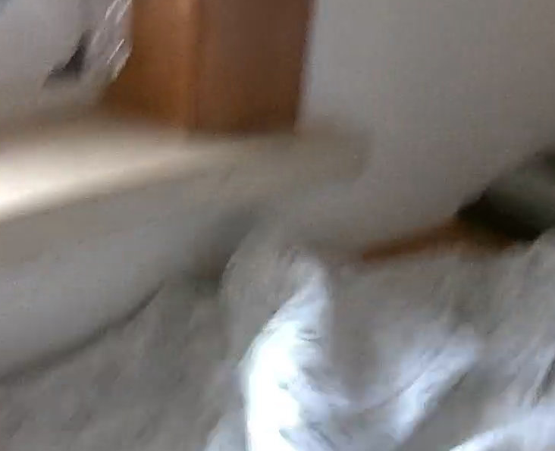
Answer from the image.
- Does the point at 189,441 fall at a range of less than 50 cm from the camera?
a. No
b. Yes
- b
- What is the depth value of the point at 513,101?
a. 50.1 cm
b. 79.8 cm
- a
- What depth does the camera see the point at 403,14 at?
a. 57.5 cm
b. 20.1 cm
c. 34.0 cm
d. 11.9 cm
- c
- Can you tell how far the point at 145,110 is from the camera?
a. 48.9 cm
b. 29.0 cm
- b
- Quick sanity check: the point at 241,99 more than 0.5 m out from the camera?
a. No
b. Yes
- a
